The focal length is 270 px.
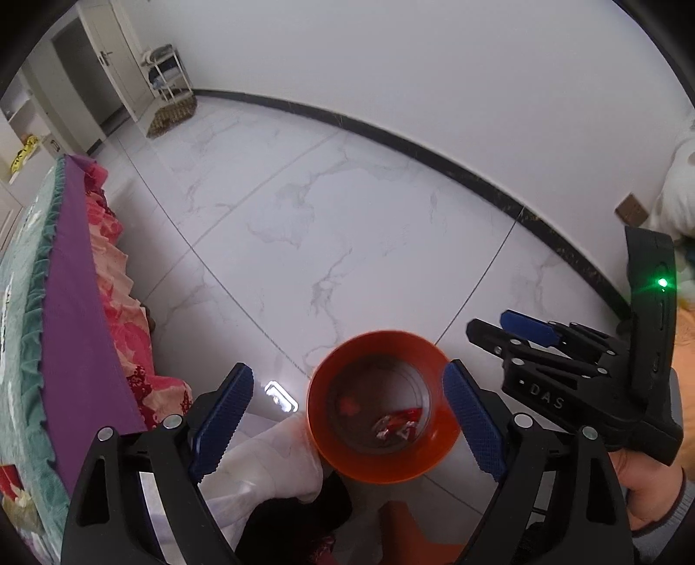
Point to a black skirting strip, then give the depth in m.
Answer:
(478, 181), 0.753 m

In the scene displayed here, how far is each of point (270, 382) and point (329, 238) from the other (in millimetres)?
427

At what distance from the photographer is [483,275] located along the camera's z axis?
2.231ft

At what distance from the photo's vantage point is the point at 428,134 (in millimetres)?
759

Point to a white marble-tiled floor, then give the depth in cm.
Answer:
(348, 226), 77.3 cm

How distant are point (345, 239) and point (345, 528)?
77.7 centimetres

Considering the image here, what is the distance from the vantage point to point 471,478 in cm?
48.3

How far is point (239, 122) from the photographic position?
113.9 centimetres

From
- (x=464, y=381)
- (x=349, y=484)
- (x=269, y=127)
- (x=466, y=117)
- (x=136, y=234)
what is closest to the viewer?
(x=464, y=381)

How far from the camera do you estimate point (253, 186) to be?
892 mm

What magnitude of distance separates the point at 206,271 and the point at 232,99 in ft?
4.58

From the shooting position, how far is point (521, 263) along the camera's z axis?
0.69 m

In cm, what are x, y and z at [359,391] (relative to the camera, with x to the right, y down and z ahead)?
(2.9, 19.9, 54.9)

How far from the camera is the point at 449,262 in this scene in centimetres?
70.2

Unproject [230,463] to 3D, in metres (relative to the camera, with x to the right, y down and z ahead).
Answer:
(-0.106, 0.151, 0.194)

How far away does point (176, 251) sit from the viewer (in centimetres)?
81.3

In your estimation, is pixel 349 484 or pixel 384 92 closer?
pixel 349 484

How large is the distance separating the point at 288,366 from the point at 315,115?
1.08 metres

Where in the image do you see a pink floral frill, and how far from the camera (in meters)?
(126, 313), 0.464 meters

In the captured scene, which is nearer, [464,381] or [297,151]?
[464,381]
